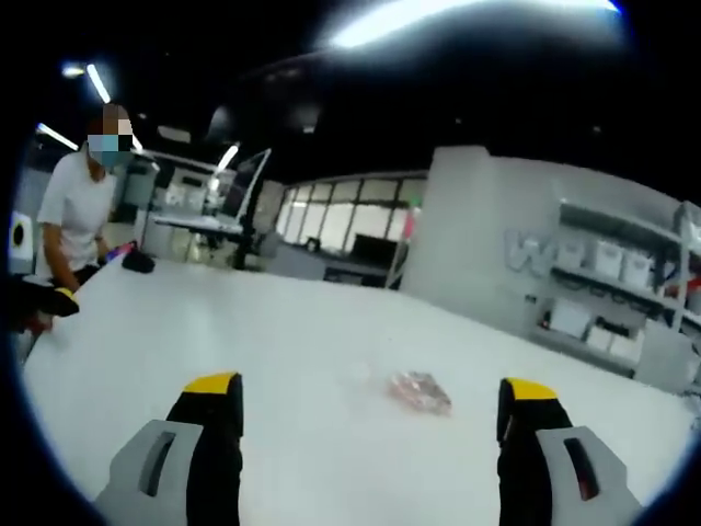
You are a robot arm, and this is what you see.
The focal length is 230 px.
**Which is nearest the camera out of the surface at x=387, y=330 and the surface at x=411, y=249?**
The surface at x=387, y=330.

**How much farther than the surface at x=556, y=256 is the surface at x=472, y=300 from the camera (feet)?**
2.9ft.

**Range to the surface at x=525, y=235 (feet)?**
6.9ft.

**Work out how far the surface at x=265, y=401 is from the camera's viewpoint. Answer in feet.**
0.6ft.

**What's the camera's distance to the surface at x=492, y=250 (feet)?**
7.7ft.

**If you measured straight from the surface at x=492, y=250 to the surface at x=472, y=300 with a ruler, what would you get (feet)?**
2.0ft.

**In three-dimensional space, how far apart are the surface at x=411, y=249 and the surface at x=556, y=256 (feet)?**
5.8ft.

